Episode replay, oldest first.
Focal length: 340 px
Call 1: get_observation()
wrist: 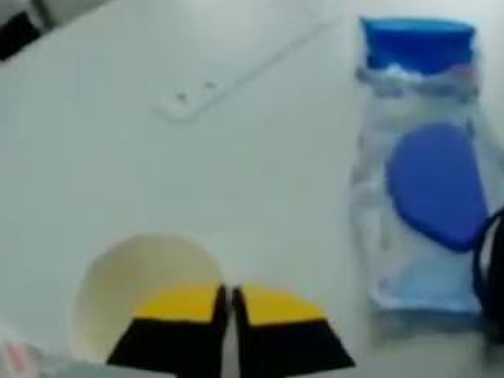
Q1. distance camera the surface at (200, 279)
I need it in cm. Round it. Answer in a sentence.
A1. Along the camera's viewing axis, the surface at (200, 279) is 12 cm out.

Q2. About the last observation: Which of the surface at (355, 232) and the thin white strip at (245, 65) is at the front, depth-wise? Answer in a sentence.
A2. Of the thin white strip at (245, 65) and the surface at (355, 232), the one nearer the lens is the surface at (355, 232).

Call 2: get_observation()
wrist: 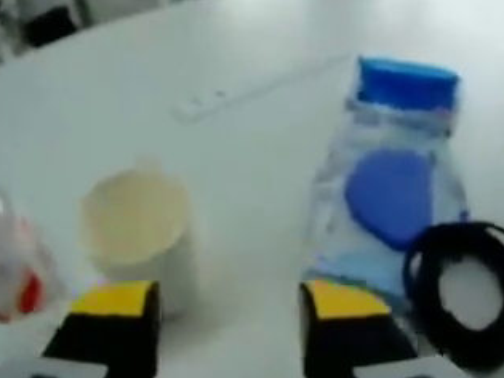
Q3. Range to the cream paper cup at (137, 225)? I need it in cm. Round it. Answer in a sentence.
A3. The z-distance from the camera to the cream paper cup at (137, 225) is 17 cm.

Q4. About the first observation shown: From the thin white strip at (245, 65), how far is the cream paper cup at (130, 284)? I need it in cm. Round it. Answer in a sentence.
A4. The actual distance between the thin white strip at (245, 65) and the cream paper cup at (130, 284) is close to 30 cm.

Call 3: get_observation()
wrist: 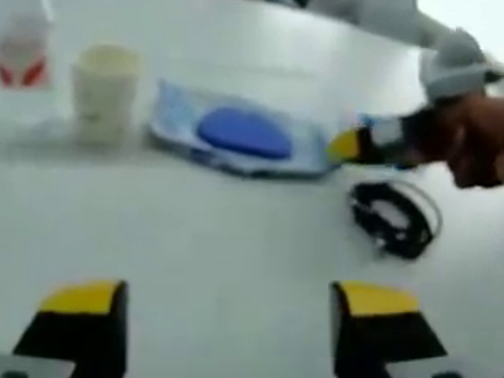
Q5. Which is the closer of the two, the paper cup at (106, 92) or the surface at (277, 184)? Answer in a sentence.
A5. Comparing the paper cup at (106, 92) with the surface at (277, 184), the nearer to the camera is the paper cup at (106, 92).

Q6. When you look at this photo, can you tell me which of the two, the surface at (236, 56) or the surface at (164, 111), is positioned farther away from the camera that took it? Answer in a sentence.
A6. Between the surface at (164, 111) and the surface at (236, 56), the one that lies farther from the camera is the surface at (236, 56).

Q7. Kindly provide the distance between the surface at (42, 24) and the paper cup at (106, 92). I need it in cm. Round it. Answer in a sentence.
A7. A string stretched from the surface at (42, 24) to the paper cup at (106, 92) would measure 8 cm.

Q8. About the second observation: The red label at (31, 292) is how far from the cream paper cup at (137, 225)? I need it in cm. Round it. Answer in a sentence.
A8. The cream paper cup at (137, 225) and the red label at (31, 292) sit about 7 cm from each other.

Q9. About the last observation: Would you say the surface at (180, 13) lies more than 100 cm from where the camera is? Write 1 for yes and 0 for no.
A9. 0

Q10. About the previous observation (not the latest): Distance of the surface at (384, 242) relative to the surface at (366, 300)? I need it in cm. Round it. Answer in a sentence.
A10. The 3D distance between the surface at (366, 300) and the surface at (384, 242) comes to 15 cm.

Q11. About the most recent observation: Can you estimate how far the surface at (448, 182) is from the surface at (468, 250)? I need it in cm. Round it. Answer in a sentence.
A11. Measured point to point, the surface at (468, 250) and the surface at (448, 182) are 15 cm apart.

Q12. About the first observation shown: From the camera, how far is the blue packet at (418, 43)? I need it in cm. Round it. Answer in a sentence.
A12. The depth of the blue packet at (418, 43) is 29 cm.

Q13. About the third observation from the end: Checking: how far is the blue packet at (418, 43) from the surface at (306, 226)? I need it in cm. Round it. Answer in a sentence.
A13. Taking depth into account, the blue packet at (418, 43) and the surface at (306, 226) are 23 cm apart.

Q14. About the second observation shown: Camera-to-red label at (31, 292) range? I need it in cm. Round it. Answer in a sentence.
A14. The estimated depth of the red label at (31, 292) from the camera is 14 cm.

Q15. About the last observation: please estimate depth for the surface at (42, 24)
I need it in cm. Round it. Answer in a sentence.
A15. The camera depth at the surface at (42, 24) is 20 cm.

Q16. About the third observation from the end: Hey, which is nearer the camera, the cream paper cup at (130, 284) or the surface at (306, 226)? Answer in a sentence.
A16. Comparing the cream paper cup at (130, 284) and the surface at (306, 226), the smaller distance from the camera belongs to the cream paper cup at (130, 284).

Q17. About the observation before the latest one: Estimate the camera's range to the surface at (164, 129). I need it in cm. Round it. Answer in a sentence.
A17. The surface at (164, 129) appears at a camera distance of 37 cm.

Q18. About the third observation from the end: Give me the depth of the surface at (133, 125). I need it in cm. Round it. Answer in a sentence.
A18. Relative to the camera, the surface at (133, 125) sits at a depth of 33 cm.

